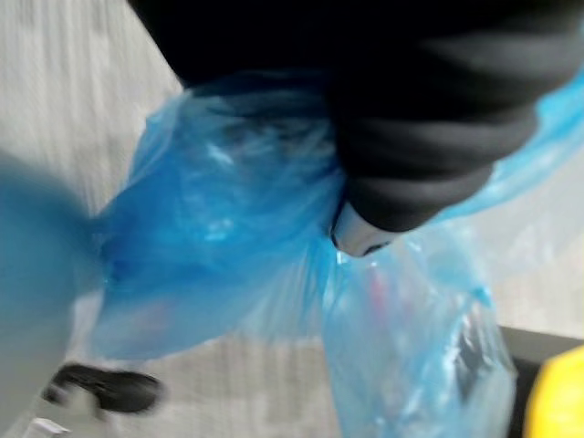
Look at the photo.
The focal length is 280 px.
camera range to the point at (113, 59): 514 millimetres
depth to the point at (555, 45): 41 millimetres
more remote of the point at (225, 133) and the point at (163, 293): The point at (163, 293)
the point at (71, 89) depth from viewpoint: 484 millimetres
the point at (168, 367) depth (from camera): 510 millimetres
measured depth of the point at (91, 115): 492 millimetres
